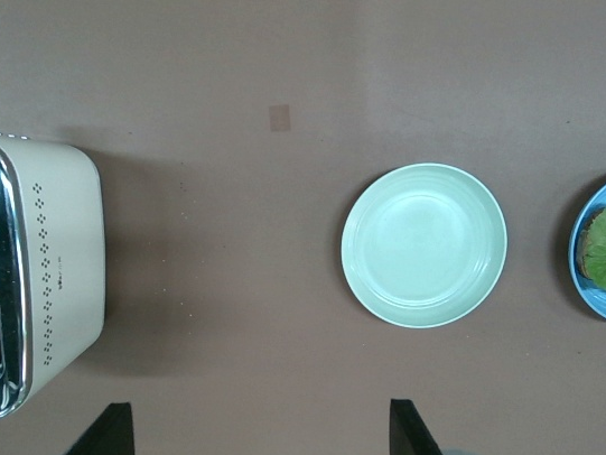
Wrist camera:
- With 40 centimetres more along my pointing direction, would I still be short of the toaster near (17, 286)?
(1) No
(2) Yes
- 1
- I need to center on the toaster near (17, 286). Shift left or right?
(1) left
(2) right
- 1
